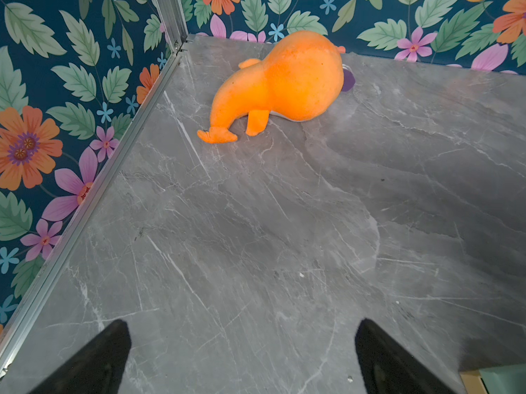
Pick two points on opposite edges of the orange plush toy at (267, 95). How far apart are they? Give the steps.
Physical span ≈ 22.6 cm
Edges: (199, 136), (339, 54)
Span in pixels = √((339 − 199)² + (136 − 54)²) = 162 px
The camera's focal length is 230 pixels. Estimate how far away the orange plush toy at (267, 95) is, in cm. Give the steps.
Distance from the camera = focal length × physical span ÷ span in pixels = 230 × 22.6 ÷ 162 = 32.1 cm
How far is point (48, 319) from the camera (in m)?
0.28
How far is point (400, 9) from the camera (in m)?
0.38
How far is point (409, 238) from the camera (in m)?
0.29
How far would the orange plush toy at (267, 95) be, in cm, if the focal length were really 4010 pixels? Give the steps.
Distance from the camera = focal length × physical span ÷ span in pixels = 4010 × 22.6 ÷ 162 = 559.4 cm
